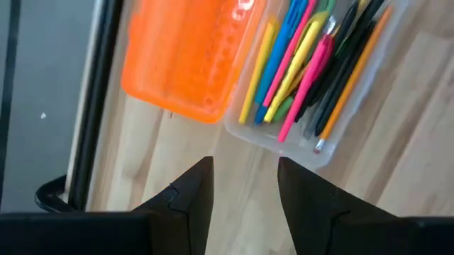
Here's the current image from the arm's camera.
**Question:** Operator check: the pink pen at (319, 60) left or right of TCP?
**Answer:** Right.

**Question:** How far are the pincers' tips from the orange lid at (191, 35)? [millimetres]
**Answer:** 240mm.

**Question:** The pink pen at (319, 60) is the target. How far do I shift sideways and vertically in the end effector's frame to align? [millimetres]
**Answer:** Right by 90mm, then up by 41mm.

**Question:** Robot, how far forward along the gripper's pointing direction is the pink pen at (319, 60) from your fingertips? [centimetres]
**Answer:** 16.9cm.

